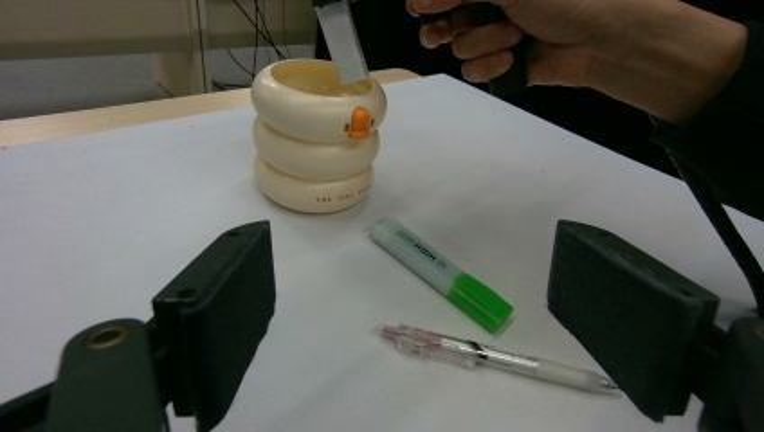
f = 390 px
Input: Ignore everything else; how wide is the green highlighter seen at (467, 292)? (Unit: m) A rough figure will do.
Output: Around 0.02 meters across.
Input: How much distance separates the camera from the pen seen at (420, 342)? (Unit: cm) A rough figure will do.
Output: 24 centimeters or so.
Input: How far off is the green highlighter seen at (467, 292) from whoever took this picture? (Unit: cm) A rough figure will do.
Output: Depth: 26 centimeters.
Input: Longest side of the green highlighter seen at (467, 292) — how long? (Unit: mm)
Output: 118 millimeters.
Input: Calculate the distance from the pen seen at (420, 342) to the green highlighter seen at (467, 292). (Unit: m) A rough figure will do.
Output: approx 0.05 meters
